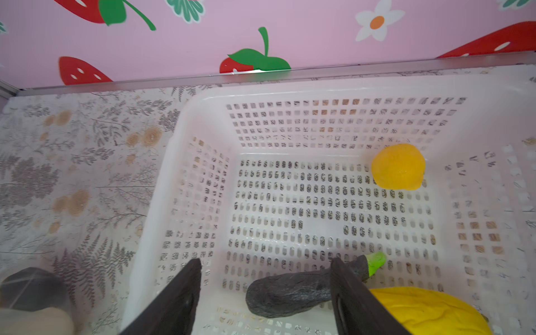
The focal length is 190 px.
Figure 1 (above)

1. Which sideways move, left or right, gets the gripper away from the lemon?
left
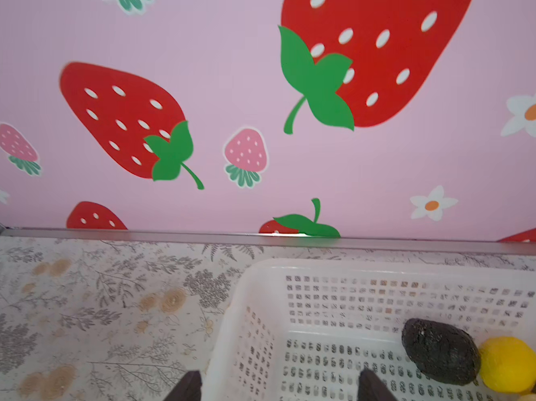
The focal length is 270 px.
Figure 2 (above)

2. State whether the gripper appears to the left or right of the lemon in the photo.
left
